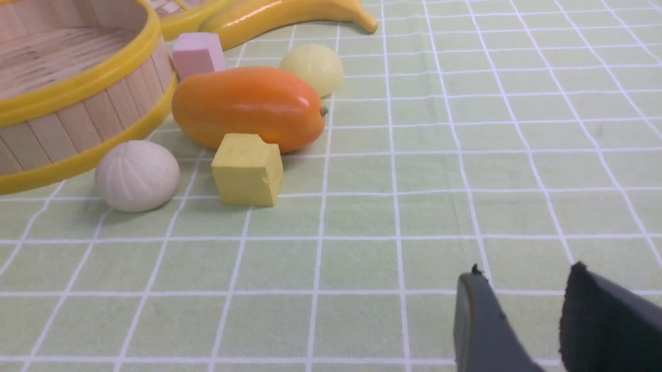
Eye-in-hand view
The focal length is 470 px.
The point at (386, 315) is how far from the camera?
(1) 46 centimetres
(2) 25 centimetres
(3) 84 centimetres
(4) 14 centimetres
(2)
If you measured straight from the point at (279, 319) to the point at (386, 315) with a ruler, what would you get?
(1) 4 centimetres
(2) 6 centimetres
(2)
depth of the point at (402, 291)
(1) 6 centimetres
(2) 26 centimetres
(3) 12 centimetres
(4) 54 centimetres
(2)
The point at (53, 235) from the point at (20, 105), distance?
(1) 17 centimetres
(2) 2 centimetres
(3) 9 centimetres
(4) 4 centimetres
(3)
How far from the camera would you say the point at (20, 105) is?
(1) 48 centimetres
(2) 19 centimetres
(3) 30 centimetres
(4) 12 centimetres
(3)
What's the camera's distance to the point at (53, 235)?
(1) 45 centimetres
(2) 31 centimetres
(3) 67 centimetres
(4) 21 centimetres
(2)
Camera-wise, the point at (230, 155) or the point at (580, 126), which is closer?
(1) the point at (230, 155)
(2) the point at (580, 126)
(1)
